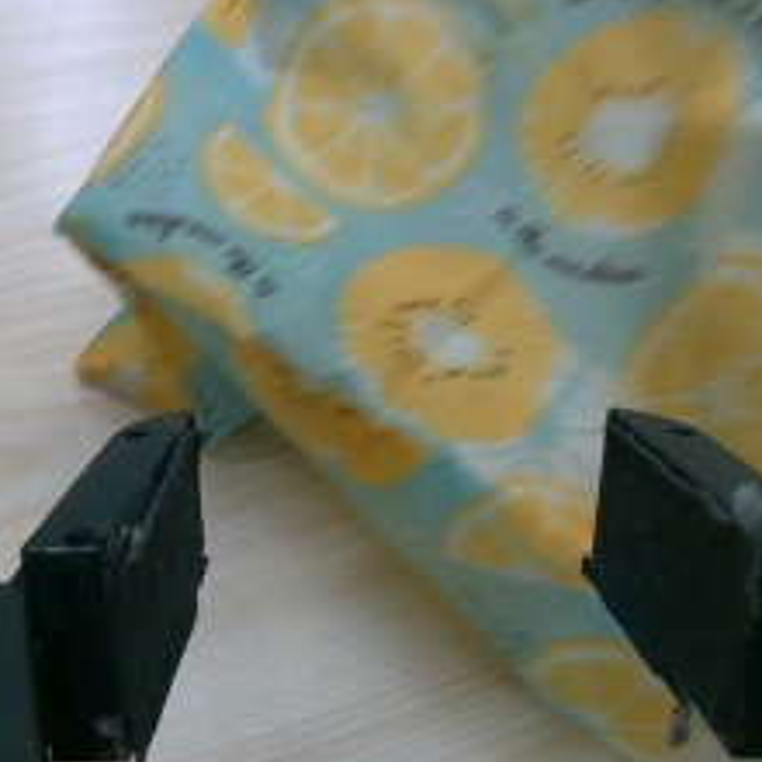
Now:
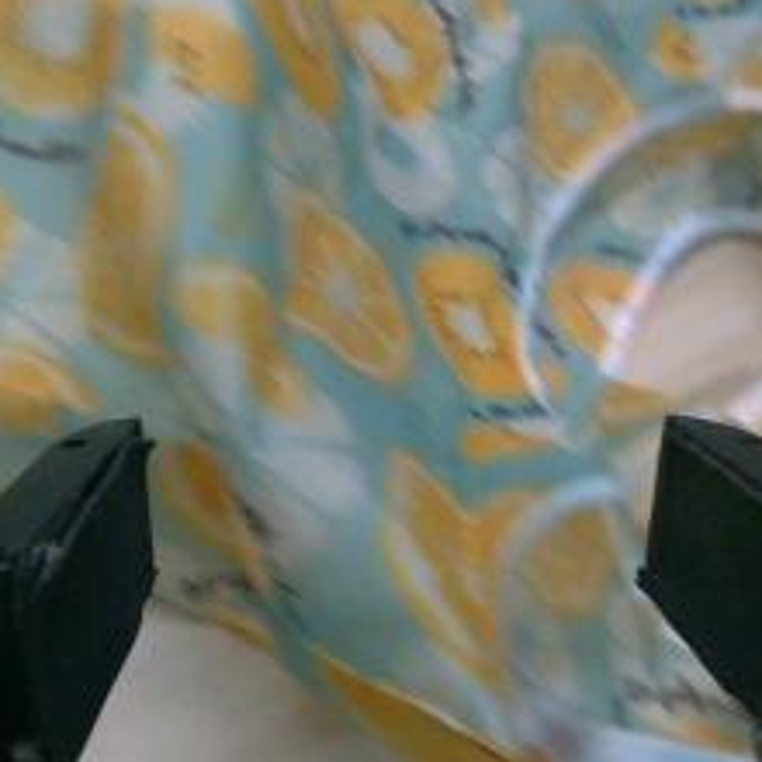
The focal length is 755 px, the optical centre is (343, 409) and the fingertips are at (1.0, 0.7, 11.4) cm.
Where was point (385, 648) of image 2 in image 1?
out of view
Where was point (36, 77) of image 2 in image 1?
[595, 189]
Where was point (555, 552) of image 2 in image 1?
out of view
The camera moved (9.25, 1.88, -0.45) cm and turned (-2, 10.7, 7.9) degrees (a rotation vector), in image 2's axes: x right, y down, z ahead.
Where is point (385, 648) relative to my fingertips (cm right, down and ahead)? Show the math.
In image 1: out of view, so can't triangulate
Depth ≈ 14.4 cm
Right of the camera = (x - centre x) × depth / focal length = (385 - 343) × 14.4 / 755 = 0.8 cm
Down from the camera = (y - centre y) × depth / focal length = (648 - 409) × 14.4 / 755 = 4.6 cm
From the fingertips = (right, down, depth) - fingertips = (0.8, 4.6, 14.4) - (1.0, 0.7, 11.4) = (-0.2, 3.9, 3.0) cm
Between the fingers? no
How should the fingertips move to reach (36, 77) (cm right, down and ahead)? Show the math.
In image 1: (595, 189)
Lens distortion: small
With the camera's turn undone = (595, 189) rotated by (2, -10.7, -7.9) degrees = (415, 147)
Disparity in x = 415 - 36 = 379 px
Pixels from centre = 415 - 343 = 72 px
Depth = (focal length × move right - pixels from centre × move ahead) / disparity = (755 × 9.25 - 72 × (-0.45)) / 379 = (6983.75 - (-32.4)) / 379 = 7016.15 / 379 = 18.5 cm
Right of the camera = (x - centre x) × depth / focal length = (36 - 343) × 18.5 / 755 = -7.5 cm
Down from the camera = (y - centre y) × depth / focal length = (77 - 409) × 18.5 / 755 = -8.1 cm
From the fingertips = (right, down, depth) - fingertips = (-7.5, -8.1, 18.5) - (1.0, 0.7, 11.4) = (-8.5, -8.8, 7.1) cm
Between the fingers? no
